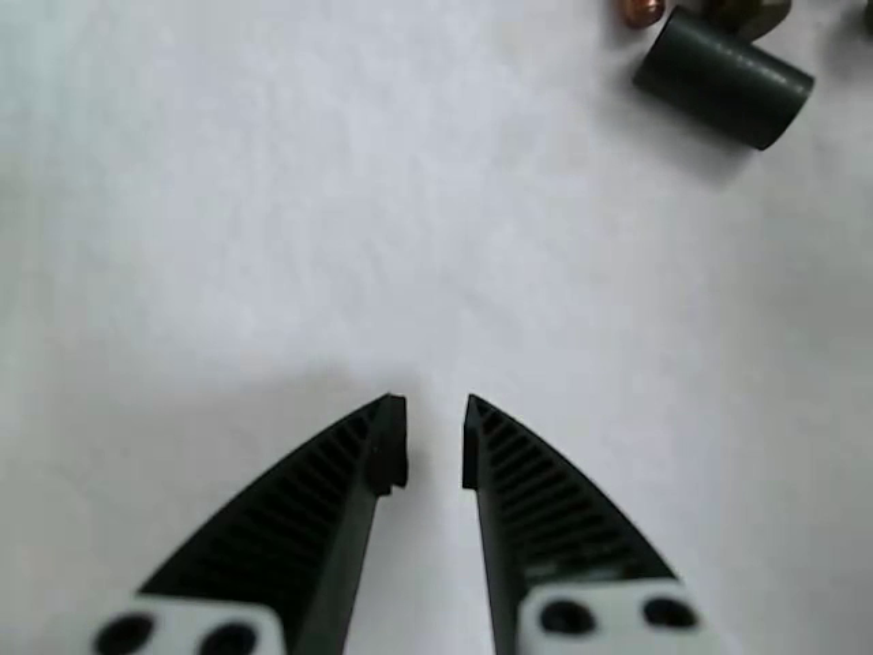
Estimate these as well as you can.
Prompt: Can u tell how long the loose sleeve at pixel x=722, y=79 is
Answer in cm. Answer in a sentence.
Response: The true length of the loose sleeve at pixel x=722, y=79, not its pixel size, is 3 cm.

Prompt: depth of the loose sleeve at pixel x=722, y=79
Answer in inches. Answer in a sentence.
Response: The distance between the lens and the loose sleeve at pixel x=722, y=79 is 5 in.

